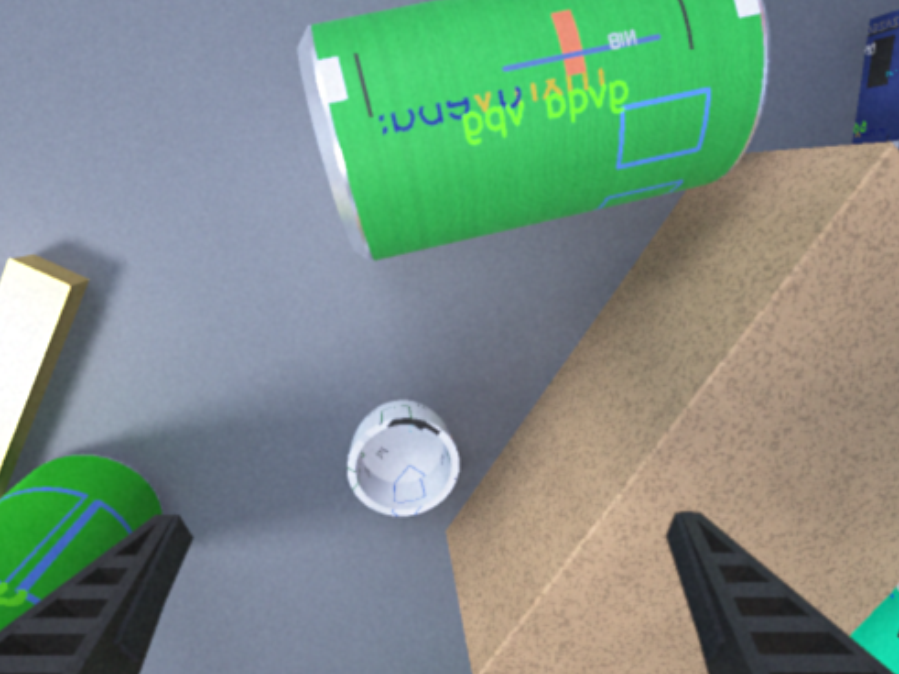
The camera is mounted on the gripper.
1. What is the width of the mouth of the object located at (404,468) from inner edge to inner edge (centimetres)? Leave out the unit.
3.8
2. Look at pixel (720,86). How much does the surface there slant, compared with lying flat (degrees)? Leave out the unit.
8
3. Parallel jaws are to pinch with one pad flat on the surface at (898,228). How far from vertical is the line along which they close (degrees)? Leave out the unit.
0
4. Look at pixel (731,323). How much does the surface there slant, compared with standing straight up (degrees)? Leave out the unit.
0
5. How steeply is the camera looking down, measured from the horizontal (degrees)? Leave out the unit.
72
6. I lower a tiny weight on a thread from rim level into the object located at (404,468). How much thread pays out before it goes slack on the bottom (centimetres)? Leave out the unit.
1.8
